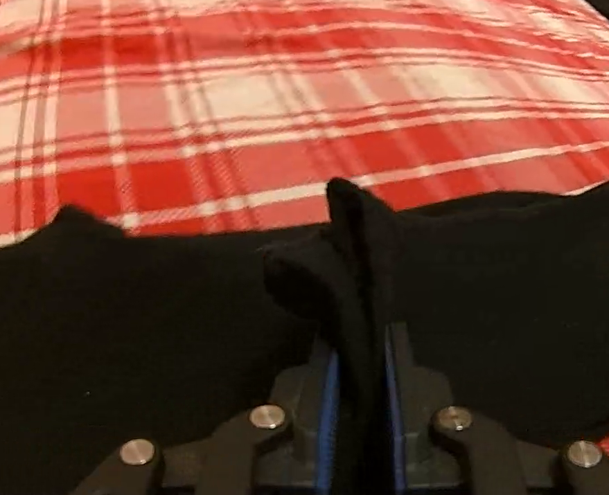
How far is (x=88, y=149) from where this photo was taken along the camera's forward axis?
20.4 centimetres

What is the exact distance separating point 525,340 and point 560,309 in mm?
32

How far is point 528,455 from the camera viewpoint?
0.07m

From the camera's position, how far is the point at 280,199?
216mm

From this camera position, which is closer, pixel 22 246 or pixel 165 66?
pixel 22 246

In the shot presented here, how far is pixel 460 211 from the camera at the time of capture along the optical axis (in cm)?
21.0

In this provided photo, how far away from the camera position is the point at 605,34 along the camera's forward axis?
513 mm

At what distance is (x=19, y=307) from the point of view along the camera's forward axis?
13.6 cm

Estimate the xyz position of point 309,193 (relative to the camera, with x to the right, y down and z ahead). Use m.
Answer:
(0.002, -0.028, 0.221)

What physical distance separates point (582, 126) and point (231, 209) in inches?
12.29

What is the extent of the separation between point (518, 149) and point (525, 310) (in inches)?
5.66

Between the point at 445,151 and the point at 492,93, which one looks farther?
the point at 492,93

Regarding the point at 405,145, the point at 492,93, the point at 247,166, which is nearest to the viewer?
the point at 247,166

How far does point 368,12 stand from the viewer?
1.123ft

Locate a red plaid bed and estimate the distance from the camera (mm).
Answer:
(235,34), 291 mm

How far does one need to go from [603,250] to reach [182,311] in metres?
0.22

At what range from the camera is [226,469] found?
6.7 cm

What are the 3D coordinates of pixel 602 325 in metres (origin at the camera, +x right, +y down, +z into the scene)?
(0.154, 0.043, 0.179)
